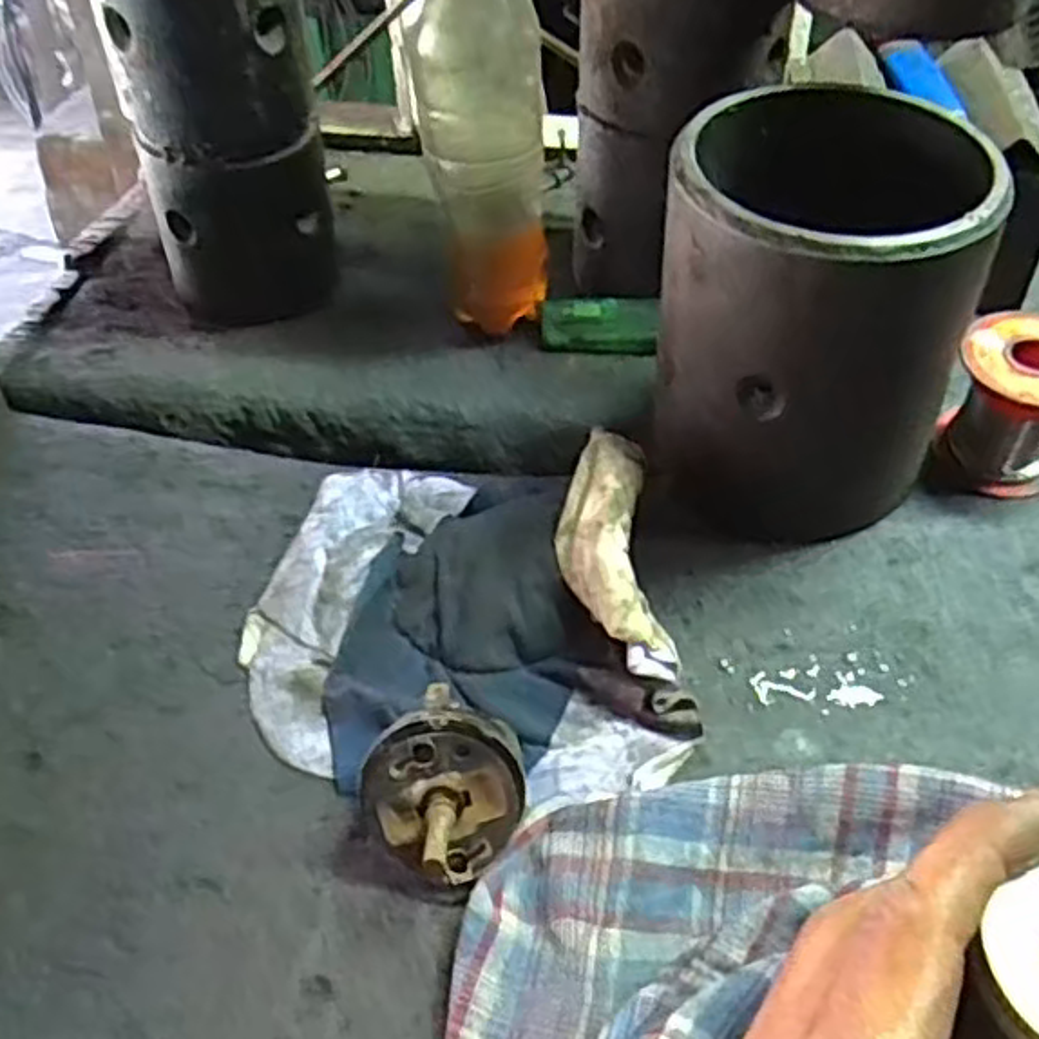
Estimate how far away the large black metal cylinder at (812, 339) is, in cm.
38.1
